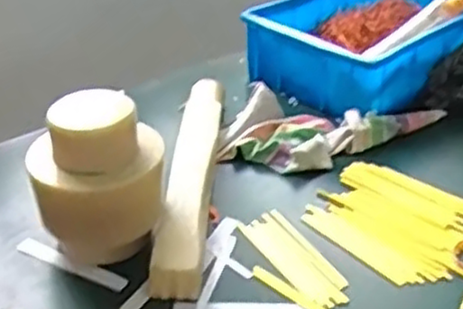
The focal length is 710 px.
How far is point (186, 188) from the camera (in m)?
0.677
